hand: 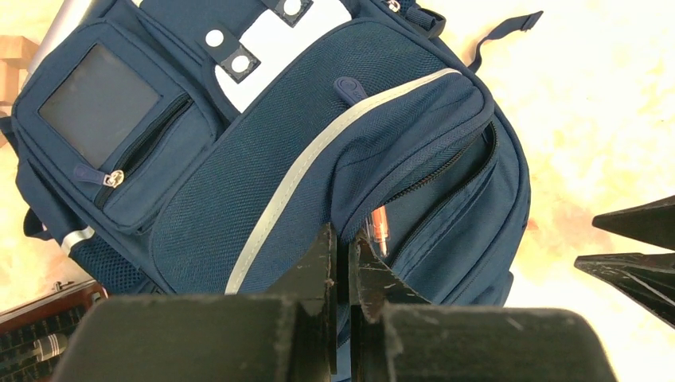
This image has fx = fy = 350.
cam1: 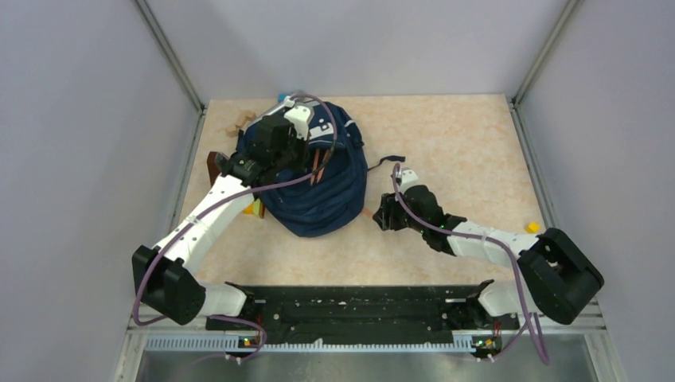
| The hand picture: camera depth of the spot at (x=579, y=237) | 0.363m |
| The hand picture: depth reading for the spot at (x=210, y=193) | 0.217m |
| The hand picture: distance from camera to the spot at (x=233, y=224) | 0.212m |
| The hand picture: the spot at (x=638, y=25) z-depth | 0.388m |
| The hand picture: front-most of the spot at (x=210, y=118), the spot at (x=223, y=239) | the spot at (x=223, y=239) |
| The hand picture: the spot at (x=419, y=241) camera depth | 0.235m |
